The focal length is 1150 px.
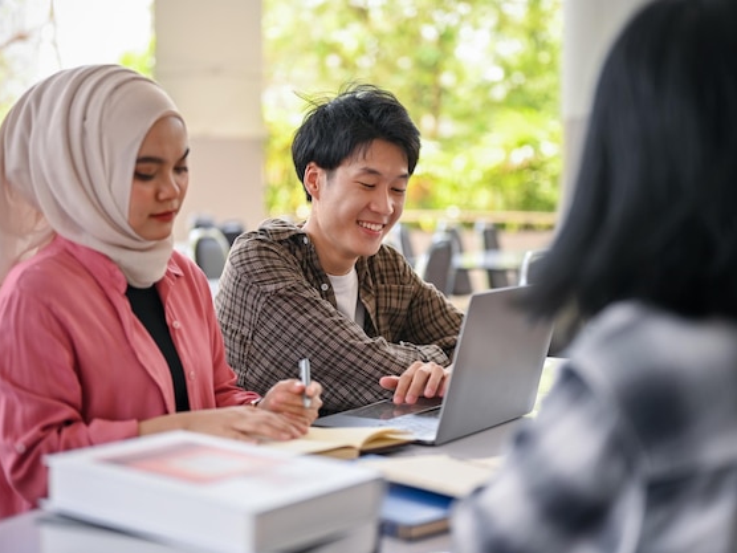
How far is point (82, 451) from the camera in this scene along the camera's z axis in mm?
1138

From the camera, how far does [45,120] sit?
64.3 inches

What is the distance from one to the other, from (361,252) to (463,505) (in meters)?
1.31

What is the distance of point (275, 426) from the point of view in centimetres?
158

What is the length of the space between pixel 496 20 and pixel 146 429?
44.3 ft

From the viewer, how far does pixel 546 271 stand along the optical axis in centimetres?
103

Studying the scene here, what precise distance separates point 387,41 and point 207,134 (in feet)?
24.9

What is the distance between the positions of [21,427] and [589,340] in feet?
2.80

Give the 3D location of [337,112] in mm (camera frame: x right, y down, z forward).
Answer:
(-63, -332, 2330)

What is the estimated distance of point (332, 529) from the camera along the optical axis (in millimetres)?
1053

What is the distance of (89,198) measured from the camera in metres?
1.63

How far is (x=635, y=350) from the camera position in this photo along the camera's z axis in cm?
92

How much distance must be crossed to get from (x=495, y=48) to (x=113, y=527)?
14045mm

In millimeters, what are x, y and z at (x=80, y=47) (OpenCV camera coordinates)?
(-1443, -1147, 5775)

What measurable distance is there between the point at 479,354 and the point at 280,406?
30 centimetres

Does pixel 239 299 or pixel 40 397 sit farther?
pixel 239 299

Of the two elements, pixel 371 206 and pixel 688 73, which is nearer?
pixel 688 73

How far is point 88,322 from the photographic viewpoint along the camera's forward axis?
5.25 feet

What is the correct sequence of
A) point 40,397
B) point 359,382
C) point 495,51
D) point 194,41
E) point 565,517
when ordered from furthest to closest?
1. point 495,51
2. point 194,41
3. point 359,382
4. point 40,397
5. point 565,517

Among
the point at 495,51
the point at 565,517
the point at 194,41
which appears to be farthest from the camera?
the point at 495,51

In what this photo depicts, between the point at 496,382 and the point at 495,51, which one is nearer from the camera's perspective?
the point at 496,382

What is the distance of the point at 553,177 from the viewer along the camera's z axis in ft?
43.6

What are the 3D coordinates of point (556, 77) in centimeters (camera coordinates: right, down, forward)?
(238, -252, 1464)
